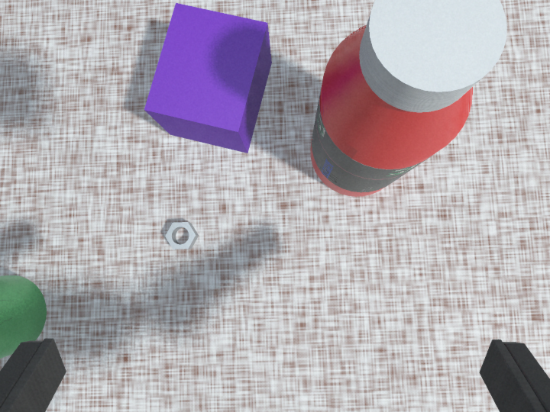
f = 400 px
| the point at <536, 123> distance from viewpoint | 19.7 cm |
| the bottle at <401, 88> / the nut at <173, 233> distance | 13.5 cm |
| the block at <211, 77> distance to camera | 16.8 cm |
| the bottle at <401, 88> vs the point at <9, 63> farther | The point at <9, 63> |
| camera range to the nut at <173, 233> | 19.4 cm |
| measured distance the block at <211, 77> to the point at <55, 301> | 13.3 cm |
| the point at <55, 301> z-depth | 19.7 cm |
